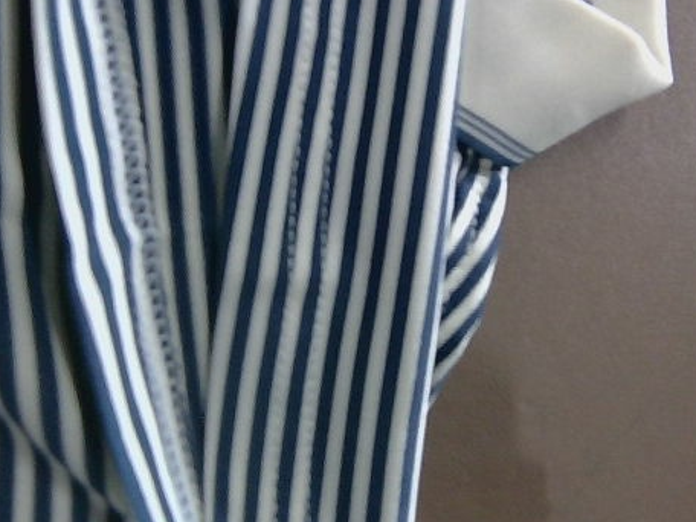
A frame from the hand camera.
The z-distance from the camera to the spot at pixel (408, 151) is 13.3 cm.
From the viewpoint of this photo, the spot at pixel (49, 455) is 13.0 cm away.
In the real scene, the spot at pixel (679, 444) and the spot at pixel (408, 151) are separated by 10.7 cm, point to point.
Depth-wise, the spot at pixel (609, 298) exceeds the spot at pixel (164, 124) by 3.7 cm.
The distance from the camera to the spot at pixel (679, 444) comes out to 17.7 cm.
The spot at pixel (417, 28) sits 13.2 cm from the camera.
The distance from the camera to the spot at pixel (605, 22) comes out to 14.3 cm.
